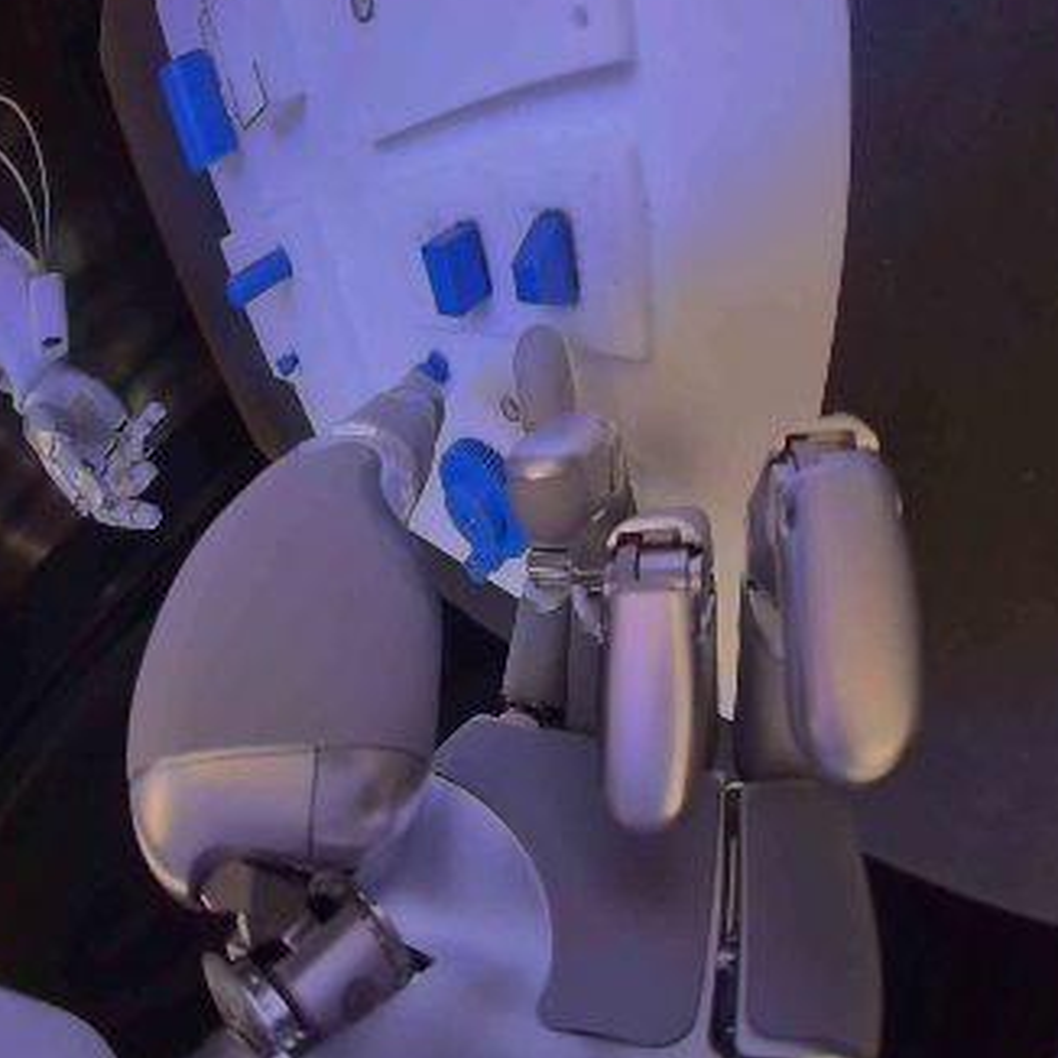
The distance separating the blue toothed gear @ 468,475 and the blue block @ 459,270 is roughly 4 inches.
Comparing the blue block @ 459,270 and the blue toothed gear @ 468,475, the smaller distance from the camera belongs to the blue block.
